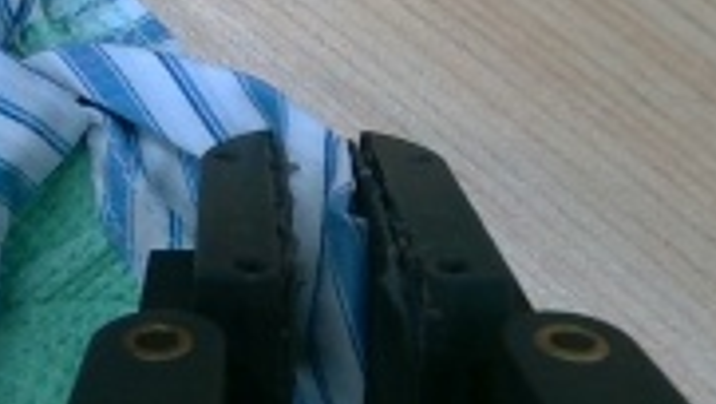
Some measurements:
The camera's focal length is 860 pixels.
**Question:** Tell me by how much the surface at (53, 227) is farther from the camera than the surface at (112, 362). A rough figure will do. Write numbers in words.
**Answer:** three centimetres

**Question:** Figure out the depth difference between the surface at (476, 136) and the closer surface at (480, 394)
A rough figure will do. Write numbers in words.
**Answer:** four centimetres

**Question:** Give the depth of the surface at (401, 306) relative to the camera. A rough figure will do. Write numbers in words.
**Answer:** eight centimetres

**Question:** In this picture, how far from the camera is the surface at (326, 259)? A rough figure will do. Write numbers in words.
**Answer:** nine centimetres

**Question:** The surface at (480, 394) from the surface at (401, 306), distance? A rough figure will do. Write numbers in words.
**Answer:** one centimetre

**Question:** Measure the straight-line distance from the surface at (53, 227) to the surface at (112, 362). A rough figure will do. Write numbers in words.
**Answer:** three centimetres

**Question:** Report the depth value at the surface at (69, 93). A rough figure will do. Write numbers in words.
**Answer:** eight centimetres

